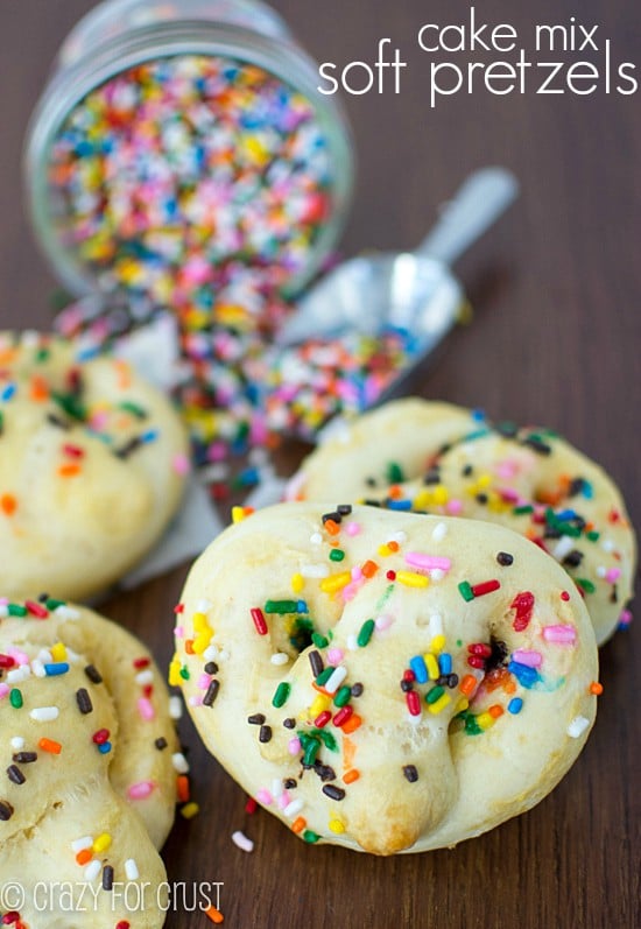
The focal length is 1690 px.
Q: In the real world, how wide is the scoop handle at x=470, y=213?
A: roughly 1.2 cm
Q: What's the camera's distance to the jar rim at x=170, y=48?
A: roughly 39.8 cm
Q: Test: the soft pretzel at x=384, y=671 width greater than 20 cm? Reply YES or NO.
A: NO
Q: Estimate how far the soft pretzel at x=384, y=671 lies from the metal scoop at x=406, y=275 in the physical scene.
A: roughly 15.4 cm
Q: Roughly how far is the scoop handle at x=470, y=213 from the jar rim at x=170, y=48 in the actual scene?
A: roughly 9.7 cm
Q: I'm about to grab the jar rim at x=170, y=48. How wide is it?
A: roughly 7.5 cm
